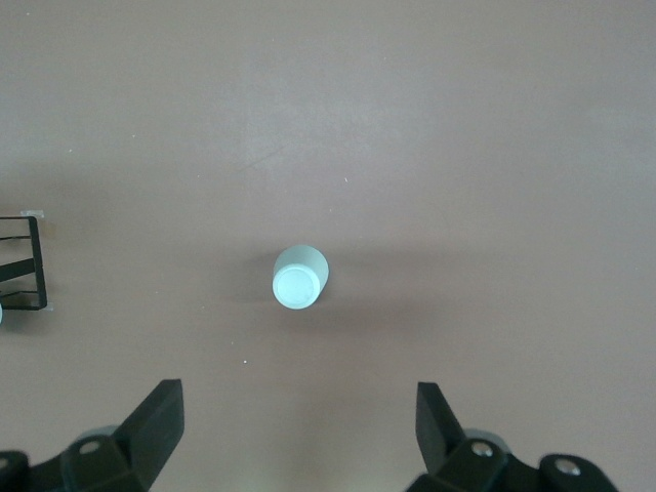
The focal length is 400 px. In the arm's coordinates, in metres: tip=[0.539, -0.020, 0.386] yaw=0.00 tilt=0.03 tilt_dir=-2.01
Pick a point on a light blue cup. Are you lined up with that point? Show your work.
Light blue cup: at (301, 265)
Where the gripper would land: (323, 251)
Offset right in the picture ≈ -0.024 m
Offset up in the picture ≈ -0.005 m
Picture right, in the arm's axes = (cos(yaw), sin(yaw)) = (cos(0.00), sin(0.00)) = (1.000, 0.000)
Picture up, in the arm's axes = (-sin(yaw), cos(yaw)) = (0.000, 1.000)
Move = offset right × picture right + offset up × picture up = -0.024 × (1.000, 0.000) + (-0.005) × (0.000, 1.000) = (-0.024, -0.005) m
Goal = tip + move = (0.539, -0.020) + (-0.024, -0.005) = (0.515, -0.025) m
Length of the move = √((-0.024)² + (-0.005)²) = 0.025 m
Lined up (within 0.02 m)? 0.025 ≥ 0.02, so no
